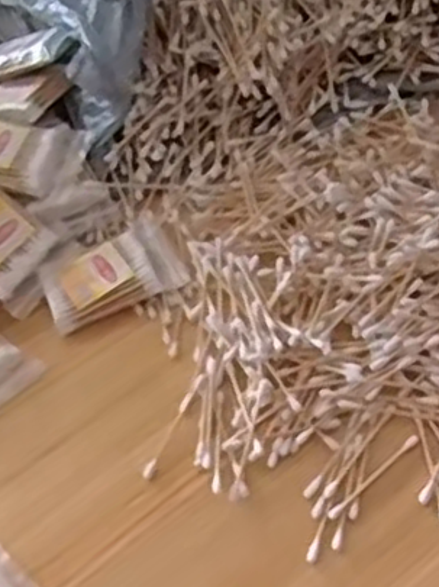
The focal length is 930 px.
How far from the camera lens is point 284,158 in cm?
64.0

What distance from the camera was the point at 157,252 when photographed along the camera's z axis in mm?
602

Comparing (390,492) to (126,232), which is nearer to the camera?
(390,492)

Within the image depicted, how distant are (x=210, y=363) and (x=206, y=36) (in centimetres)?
24.8

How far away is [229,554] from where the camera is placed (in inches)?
19.61

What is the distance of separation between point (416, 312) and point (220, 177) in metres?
0.173

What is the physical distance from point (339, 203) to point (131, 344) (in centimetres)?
15.8

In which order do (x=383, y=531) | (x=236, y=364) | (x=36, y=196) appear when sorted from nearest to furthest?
1. (x=383, y=531)
2. (x=236, y=364)
3. (x=36, y=196)

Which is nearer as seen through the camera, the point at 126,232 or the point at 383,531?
the point at 383,531

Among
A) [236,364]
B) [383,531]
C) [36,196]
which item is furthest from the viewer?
[36,196]

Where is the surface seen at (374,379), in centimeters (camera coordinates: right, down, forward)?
(8.9, 4.9, 52.9)

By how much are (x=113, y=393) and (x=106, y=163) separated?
0.549 feet

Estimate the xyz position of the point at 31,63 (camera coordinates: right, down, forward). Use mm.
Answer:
(-133, -164, 663)

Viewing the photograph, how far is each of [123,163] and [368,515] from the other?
29.5cm

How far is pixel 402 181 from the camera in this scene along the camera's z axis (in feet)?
1.924

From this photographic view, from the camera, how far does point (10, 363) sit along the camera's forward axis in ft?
1.867

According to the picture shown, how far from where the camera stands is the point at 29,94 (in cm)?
64.7

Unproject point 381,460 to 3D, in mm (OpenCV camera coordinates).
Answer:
(90, 92, 511)

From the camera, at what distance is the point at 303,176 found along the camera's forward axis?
61.5cm

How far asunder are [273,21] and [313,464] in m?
0.315

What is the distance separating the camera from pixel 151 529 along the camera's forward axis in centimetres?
51.1

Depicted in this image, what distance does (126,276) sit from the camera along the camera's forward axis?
1.933ft

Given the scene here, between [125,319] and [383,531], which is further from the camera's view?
[125,319]
